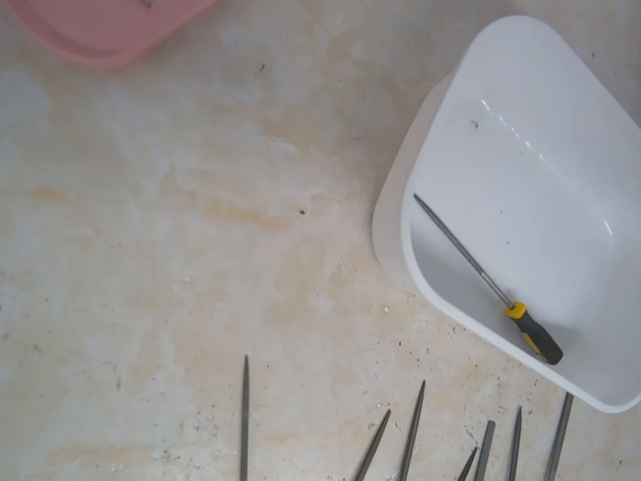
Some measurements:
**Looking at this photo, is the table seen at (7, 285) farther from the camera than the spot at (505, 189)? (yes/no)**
No.

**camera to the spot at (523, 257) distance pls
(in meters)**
Somewhere near 0.298 meters.

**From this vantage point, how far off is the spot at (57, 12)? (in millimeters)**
That's 210 millimeters.

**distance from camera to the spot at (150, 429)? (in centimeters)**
About 22.0 centimeters from the camera.

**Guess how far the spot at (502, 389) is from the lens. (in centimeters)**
Its depth is about 30.0 centimeters.

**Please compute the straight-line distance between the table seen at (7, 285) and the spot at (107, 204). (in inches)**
Just about 2.3 inches.

